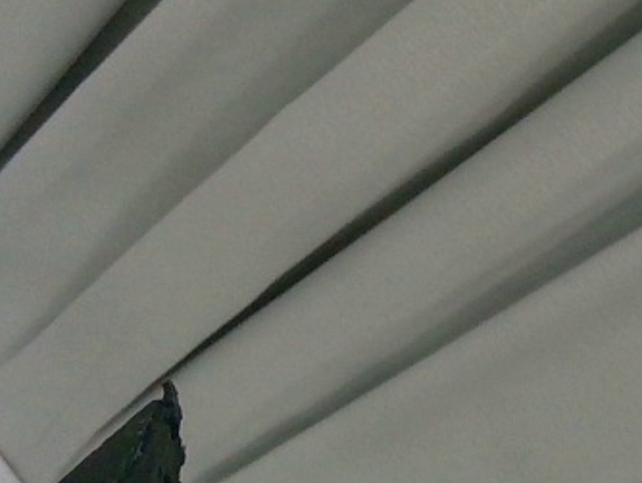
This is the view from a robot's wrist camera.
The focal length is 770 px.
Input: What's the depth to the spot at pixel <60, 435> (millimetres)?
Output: It's about 501 millimetres away.
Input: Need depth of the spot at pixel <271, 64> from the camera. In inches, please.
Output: Looks like 15.3 inches.
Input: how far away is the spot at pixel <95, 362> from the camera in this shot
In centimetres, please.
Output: It's roughly 46.5 centimetres from the lens.
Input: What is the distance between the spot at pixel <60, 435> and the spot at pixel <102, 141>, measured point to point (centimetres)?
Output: Around 19.6 centimetres.
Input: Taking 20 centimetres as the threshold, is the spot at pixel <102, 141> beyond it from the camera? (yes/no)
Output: yes
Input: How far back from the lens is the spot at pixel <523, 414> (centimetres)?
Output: Around 37.5 centimetres.
